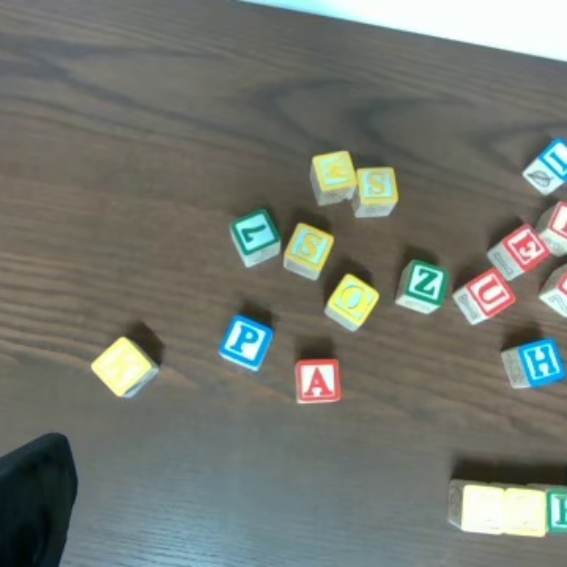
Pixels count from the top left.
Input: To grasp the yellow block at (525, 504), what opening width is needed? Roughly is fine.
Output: In reality, the yellow block at (525, 504) is 3 cm wide.
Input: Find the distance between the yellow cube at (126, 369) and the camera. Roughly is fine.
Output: The yellow cube at (126, 369) lies at roughly 35 cm from the camera.
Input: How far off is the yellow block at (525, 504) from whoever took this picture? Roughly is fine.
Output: Measured from the camera, the yellow block at (525, 504) is 35 cm away.
